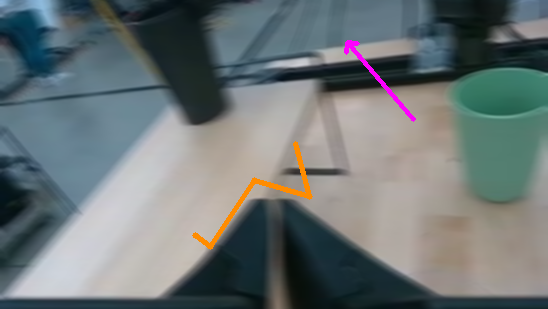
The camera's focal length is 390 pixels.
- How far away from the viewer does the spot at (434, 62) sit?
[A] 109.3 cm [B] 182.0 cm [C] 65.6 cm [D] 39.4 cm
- [C] 65.6 cm
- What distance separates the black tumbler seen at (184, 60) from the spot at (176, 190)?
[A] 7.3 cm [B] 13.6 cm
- [B] 13.6 cm
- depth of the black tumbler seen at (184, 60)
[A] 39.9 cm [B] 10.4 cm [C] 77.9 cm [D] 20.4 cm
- [A] 39.9 cm
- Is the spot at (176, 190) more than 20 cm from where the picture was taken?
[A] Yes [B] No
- [A] Yes
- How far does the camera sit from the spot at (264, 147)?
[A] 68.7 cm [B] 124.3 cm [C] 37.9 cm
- [C] 37.9 cm
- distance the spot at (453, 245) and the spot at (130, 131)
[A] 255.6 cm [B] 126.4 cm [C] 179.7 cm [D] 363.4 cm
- [A] 255.6 cm
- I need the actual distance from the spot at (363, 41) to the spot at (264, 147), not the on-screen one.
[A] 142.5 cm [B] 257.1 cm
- [B] 257.1 cm
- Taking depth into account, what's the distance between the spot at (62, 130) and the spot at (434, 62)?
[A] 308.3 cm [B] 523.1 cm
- [A] 308.3 cm
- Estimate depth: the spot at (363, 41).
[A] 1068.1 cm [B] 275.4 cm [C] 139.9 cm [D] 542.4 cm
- [B] 275.4 cm
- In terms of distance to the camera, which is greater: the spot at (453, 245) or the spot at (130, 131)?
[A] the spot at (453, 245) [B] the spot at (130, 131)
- [B] the spot at (130, 131)
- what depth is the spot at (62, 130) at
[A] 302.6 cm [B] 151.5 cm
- [A] 302.6 cm
